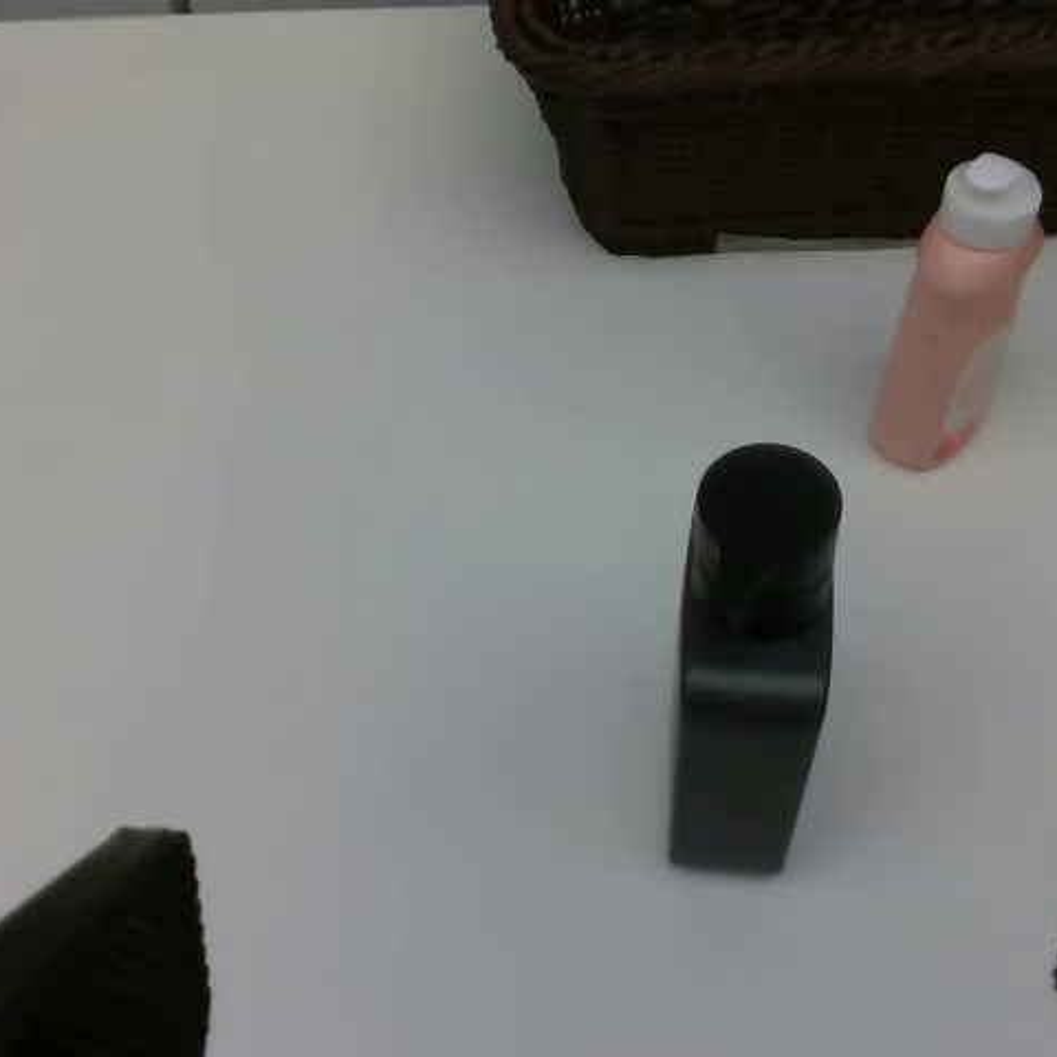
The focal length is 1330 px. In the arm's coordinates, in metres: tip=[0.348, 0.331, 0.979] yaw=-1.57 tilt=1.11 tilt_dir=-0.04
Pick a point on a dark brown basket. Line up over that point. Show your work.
Dark brown basket: at (705, 120)
Spot straight below the gripper: below the picture
Offset right in the picture ≈ 0.050 m
Offset up in the picture ≈ 0.357 m
Picture right, in the arm's axes = (cos(yaw), sin(yaw)) = (cos(-1.57), sin(-1.57)) = (0.001, -1.000)
Picture up, in the arm's axes = (-sin(yaw), cos(yaw)) = (1.000, 0.001)
Move = offset right · picture right + offset up · picture up = 0.050 · (0.001, -1.000) + 0.357 · (1.000, 0.001) = (0.357, -0.050) m
Target = tip + move = (0.348, 0.331) + (0.357, -0.050) = (0.705, 0.281) m
Distance to move = √(0.357² + (-0.050)²) = 0.360 m
Lined up to begin with (within 0.02 m)? 0.360 ≥ 0.02, so no
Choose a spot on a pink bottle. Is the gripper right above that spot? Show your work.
Pink bottle: at (978, 247)
Spot straight below the gripper: below the picture
Offset right in the picture ≈ 0.117 m
Offset up in the picture ≈ 0.252 m
Picture right, in the arm's axes = (cos(yaw), sin(yaw)) = (cos(-1.57), sin(-1.57)) = (0.001, -1.000)
Picture up, in the arm's axes = (-sin(yaw), cos(yaw)) = (1.000, 0.001)
Move = offset right · picture right + offset up · picture up = 0.117 · (0.001, -1.000) + 0.252 · (1.000, 0.001) = (0.252, -0.117) m
Target = tip + move = (0.348, 0.331) + (0.252, -0.117) = (0.600, 0.214) m
Distance to move = √(0.252² + (-0.117)²) = 0.278 m
Lined up (within 0.02 m)? 0.278 ≥ 0.02, so no
